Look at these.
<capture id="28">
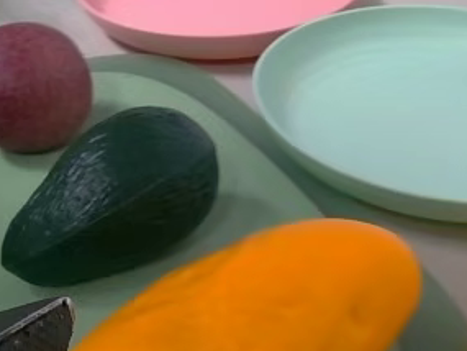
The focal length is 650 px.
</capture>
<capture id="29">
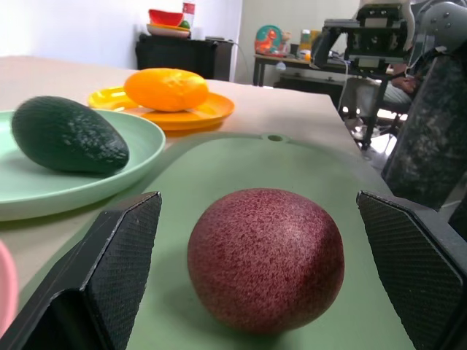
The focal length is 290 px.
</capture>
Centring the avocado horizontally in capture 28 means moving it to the right.
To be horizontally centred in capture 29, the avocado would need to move right.
